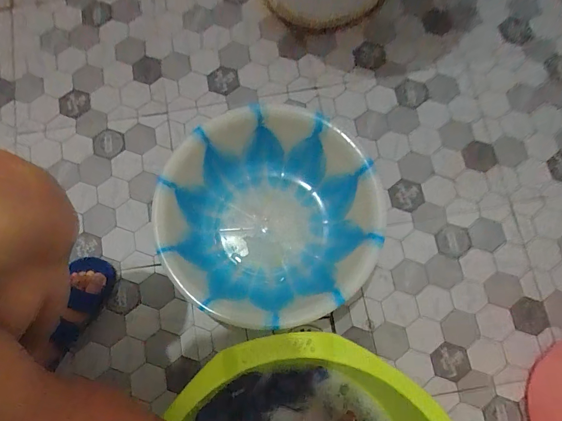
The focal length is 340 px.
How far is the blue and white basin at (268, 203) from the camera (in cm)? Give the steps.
Edge pixels: (151, 216), (385, 216)
Real size ≈ 39.4 cm
Apparent size = 385 - 151 = 234 px
Distance from the camera = focal length * real size / apparent size = 340 * 39.4 / 234 = 57.2 cm
